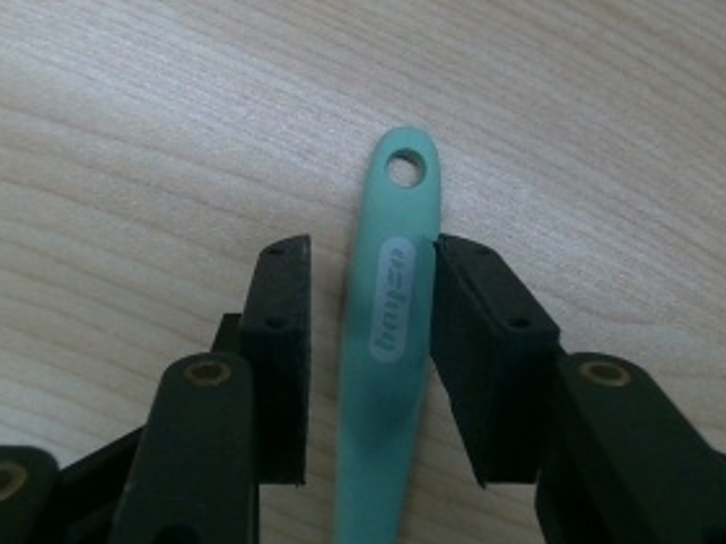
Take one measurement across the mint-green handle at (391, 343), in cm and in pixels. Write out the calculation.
Real size ≈ 1.4 cm
Edge pixels: (343, 338), (425, 347)
Size in the image = √((425 - 343)² + (347 - 338)²) = 82 px
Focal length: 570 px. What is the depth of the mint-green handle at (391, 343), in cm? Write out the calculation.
Depth = focal length · real size / size in the image = 570 · 1.4 / 82 = 9.7 cm
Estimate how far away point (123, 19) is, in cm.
11.9
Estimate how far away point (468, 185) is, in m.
0.120
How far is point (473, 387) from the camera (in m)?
0.079
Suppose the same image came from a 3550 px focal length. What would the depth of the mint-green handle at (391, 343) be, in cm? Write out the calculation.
Depth = focal length · real size / size in the image = 3550 · 1.4 / 82 = 60.6 cm
